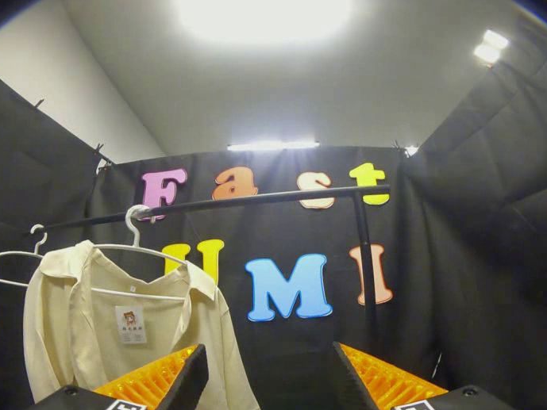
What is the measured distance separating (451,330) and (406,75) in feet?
9.033

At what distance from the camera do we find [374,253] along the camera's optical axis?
1.001 m

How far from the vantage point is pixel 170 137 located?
10.799 feet

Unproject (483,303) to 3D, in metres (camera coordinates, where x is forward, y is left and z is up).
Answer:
(0.522, -0.652, -0.306)

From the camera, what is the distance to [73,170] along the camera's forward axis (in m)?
1.097

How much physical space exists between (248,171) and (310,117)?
2.070 m

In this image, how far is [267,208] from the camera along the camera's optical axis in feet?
3.863

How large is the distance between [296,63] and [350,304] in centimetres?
250.2

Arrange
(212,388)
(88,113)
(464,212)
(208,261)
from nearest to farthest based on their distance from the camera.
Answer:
(212,388) → (464,212) → (208,261) → (88,113)

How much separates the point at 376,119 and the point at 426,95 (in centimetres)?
77.2

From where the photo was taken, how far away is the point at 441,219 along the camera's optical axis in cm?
87.8

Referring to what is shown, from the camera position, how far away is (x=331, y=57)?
2.133m

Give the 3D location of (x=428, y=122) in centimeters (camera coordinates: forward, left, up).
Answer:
(274.8, -200.5, 131.5)

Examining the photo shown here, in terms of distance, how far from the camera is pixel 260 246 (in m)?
1.072

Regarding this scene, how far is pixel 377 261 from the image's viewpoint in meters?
0.977

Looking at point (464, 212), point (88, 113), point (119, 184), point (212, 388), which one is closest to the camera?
point (212, 388)

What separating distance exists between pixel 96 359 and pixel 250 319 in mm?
711

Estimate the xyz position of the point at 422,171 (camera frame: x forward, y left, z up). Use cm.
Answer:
(102.4, -68.2, 19.8)

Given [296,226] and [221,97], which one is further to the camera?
[221,97]

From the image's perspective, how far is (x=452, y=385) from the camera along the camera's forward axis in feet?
1.622

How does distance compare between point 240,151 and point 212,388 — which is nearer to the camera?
point 212,388

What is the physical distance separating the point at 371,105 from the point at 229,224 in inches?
99.27

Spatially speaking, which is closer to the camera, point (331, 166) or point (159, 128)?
point (331, 166)
